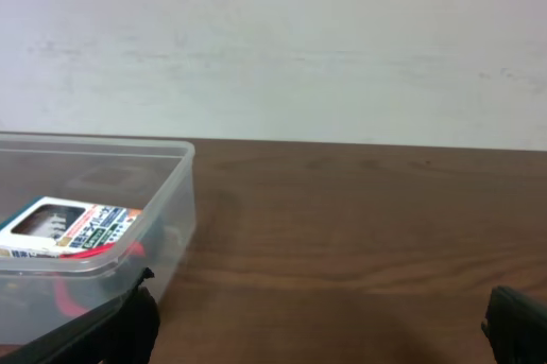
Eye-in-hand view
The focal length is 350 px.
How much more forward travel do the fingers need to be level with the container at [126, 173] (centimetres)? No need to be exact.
27 cm.

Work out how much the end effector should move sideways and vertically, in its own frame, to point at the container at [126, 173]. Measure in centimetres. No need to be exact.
Left 21 cm, down 7 cm.

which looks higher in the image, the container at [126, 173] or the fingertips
The container at [126, 173].

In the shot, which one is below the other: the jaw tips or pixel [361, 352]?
Pixel [361, 352].

